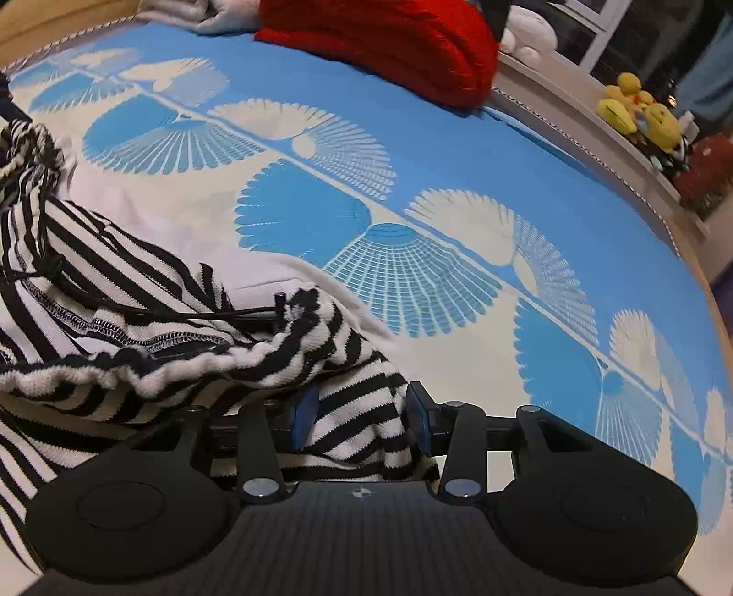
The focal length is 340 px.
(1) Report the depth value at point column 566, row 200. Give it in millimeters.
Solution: 540 mm
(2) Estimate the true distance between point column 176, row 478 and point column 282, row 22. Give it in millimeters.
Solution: 891 mm
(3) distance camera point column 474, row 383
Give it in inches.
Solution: 9.9 in
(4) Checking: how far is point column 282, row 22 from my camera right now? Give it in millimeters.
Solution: 578 mm
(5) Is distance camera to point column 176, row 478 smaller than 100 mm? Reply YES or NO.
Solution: YES
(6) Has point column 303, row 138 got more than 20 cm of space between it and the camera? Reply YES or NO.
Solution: YES
